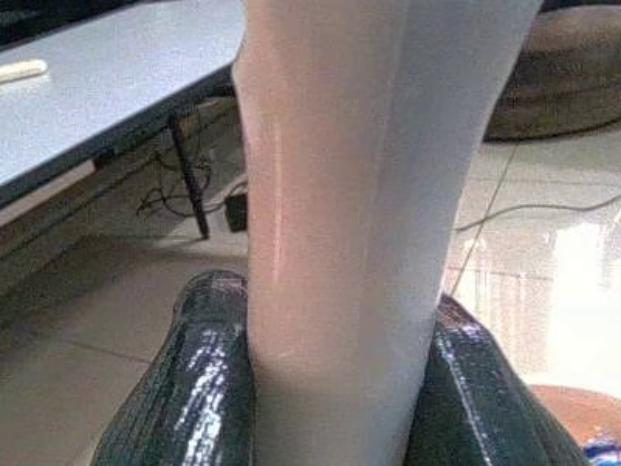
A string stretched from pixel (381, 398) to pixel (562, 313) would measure 128 centimeters.
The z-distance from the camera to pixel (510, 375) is 8 centimeters.
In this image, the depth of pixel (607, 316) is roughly 122 centimeters.
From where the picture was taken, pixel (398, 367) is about 7 centimeters away.
